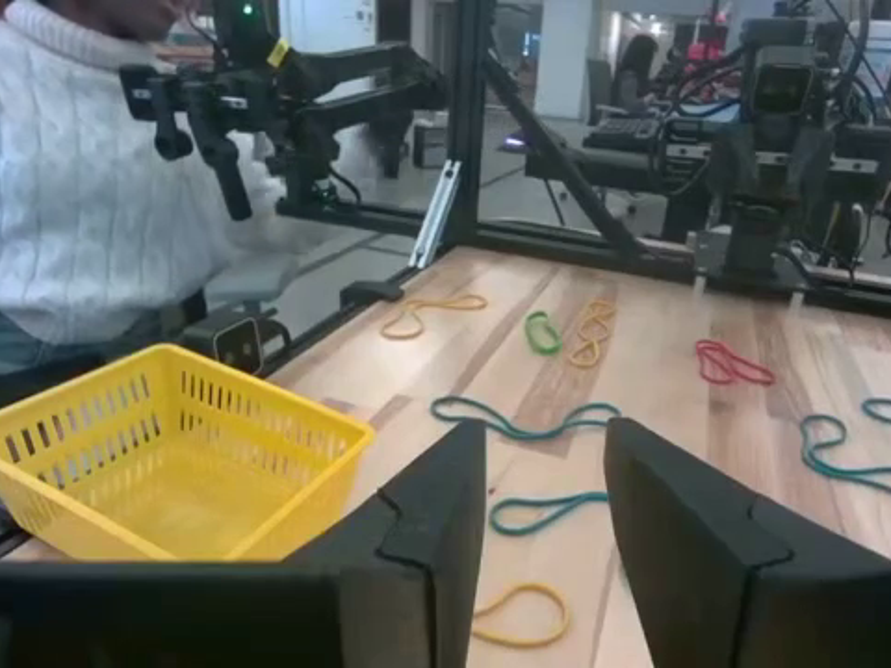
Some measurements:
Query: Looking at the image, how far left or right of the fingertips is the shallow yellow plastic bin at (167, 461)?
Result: 19.0 centimeters left.
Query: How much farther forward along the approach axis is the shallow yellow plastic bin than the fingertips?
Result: 19.1 centimeters.
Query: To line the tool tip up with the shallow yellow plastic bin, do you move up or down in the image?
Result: Down.
